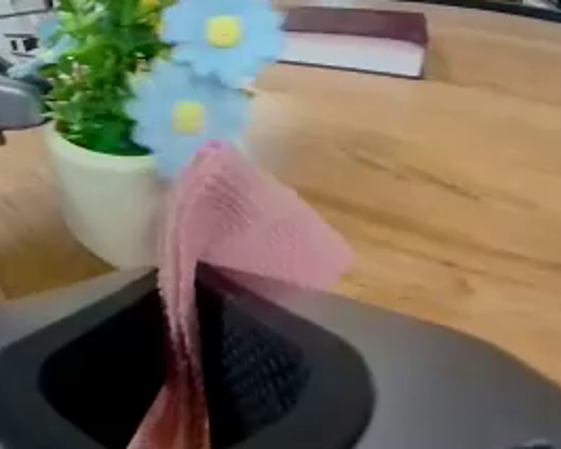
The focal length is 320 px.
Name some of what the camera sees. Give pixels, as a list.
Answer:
- pink cloth (226, 216)

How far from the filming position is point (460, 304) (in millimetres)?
166

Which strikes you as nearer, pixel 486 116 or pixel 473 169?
pixel 473 169

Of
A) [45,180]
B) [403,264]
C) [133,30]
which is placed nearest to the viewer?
[133,30]

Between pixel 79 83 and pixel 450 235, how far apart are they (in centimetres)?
22.3

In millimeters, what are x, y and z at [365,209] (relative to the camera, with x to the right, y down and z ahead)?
(54, -8, 211)

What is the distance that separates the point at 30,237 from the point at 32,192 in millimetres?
52

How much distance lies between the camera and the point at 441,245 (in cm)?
19.2

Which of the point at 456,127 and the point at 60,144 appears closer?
the point at 60,144

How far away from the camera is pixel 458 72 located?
0.360m

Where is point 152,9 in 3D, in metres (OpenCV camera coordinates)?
(-0.052, -0.091, 0.107)

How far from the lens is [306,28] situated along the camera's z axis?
0.355m

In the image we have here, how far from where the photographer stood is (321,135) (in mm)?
266

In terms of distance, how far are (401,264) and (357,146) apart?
0.111m

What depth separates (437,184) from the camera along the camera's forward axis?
22.8cm

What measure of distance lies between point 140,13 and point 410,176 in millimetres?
206

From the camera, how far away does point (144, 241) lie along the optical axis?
15.4cm

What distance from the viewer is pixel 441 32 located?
1.560 ft
